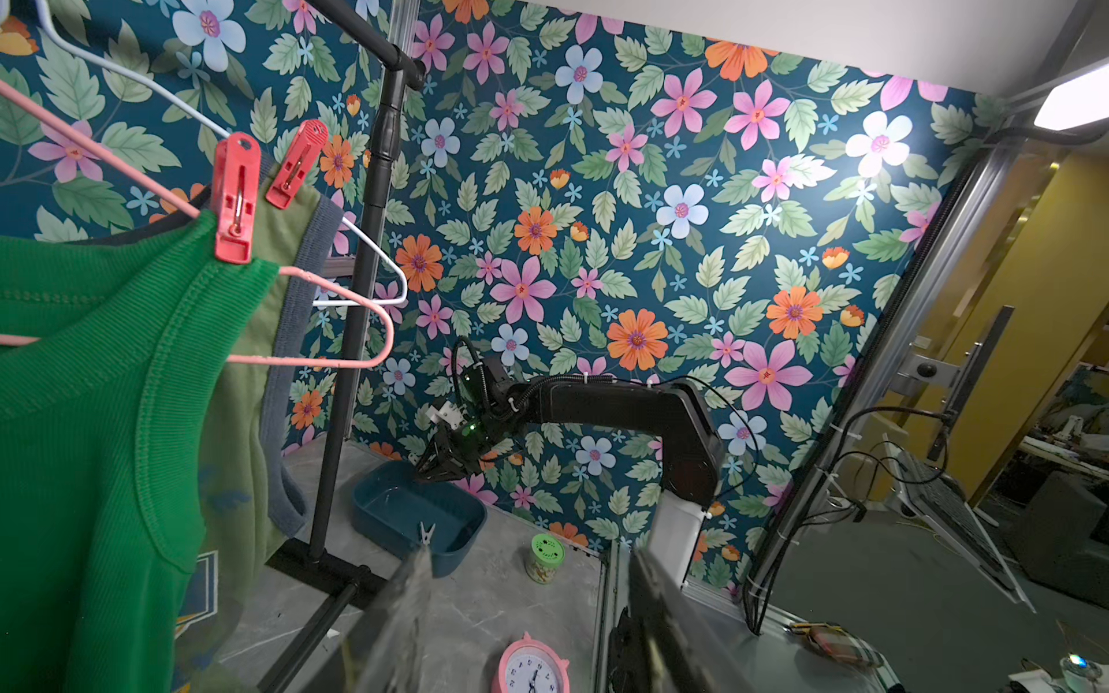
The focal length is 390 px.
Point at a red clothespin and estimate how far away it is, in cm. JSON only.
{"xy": [309, 140], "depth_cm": 24.2}
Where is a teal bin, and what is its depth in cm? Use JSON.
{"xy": [394, 501], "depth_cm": 81.4}
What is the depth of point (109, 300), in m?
0.160
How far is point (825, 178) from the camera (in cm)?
64.6
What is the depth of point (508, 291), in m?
0.846
